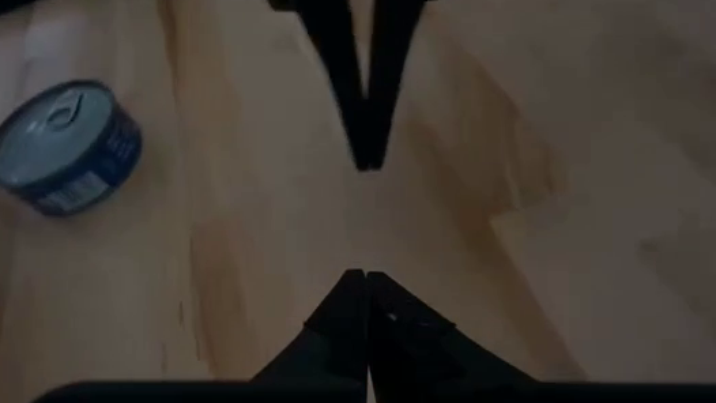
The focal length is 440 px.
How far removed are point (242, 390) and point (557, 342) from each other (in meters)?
0.164

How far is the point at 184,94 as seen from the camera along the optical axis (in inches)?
11.87

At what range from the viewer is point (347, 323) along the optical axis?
75 mm

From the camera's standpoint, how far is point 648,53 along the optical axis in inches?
9.58

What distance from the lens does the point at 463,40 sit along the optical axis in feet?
0.911

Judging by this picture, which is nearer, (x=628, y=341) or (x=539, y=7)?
(x=628, y=341)

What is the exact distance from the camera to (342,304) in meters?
0.084

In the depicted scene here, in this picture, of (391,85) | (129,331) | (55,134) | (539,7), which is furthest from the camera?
(539,7)

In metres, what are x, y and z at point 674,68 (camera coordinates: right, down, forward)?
(0.161, -0.067, 0.235)

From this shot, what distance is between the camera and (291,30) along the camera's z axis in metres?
0.320

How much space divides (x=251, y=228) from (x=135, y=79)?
18.3cm

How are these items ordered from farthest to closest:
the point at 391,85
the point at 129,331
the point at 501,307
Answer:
the point at 129,331 > the point at 501,307 > the point at 391,85

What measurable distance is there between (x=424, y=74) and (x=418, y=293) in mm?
139

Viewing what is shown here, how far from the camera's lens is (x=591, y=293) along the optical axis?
17.7 cm

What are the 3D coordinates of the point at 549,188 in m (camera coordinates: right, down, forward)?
(0.088, -0.006, 0.208)

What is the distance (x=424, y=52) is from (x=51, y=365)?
10.51 inches

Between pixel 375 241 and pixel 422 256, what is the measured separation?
24 mm

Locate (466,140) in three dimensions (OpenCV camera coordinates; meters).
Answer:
(0.055, -0.031, 0.233)

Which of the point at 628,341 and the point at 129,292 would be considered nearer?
the point at 628,341

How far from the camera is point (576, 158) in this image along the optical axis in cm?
21.4

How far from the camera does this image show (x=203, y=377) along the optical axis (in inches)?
7.28

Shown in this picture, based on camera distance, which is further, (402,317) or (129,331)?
(129,331)

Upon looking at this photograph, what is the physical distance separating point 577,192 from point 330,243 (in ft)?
0.378
